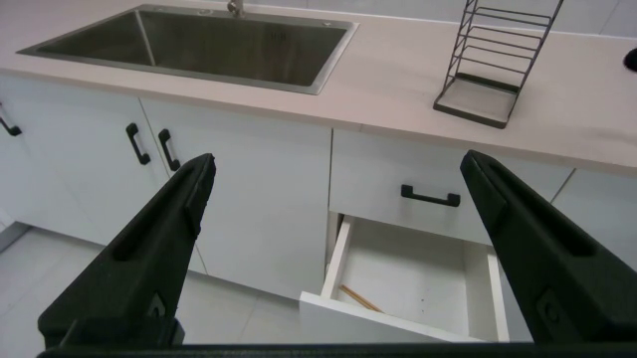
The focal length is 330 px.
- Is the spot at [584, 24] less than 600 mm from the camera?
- no
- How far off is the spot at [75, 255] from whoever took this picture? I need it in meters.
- 1.164 m
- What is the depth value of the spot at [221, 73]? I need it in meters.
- 1.019 m
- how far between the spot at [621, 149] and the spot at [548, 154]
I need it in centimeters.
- 11.5 cm
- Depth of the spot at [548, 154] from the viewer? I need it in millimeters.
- 470 mm
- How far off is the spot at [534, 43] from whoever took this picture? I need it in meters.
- 0.824 m
